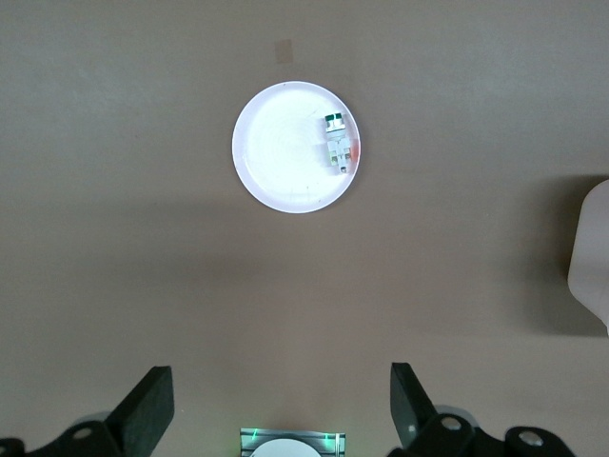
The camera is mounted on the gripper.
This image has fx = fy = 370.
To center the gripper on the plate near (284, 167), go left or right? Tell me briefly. Looks like left.
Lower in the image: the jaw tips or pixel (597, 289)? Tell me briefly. In the image, the jaw tips appear lower than pixel (597, 289).
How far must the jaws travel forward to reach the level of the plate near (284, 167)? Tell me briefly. About 15.8 in along the axis.
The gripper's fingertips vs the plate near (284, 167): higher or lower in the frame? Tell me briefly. In the frame, the gripper's fingertips appear lower than the plate near (284, 167).
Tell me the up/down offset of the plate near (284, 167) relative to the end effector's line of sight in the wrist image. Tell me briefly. Roughly 4.9 in up.
